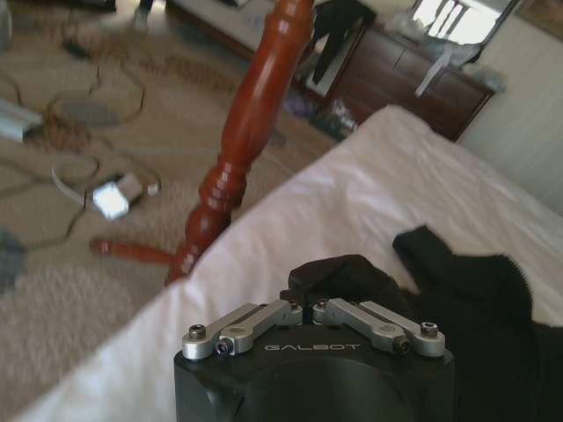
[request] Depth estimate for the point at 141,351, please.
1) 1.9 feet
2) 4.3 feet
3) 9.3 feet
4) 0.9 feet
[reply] 4
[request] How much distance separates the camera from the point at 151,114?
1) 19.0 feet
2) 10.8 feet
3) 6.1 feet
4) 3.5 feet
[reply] 3
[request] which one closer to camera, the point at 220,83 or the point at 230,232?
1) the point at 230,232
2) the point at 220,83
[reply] 1
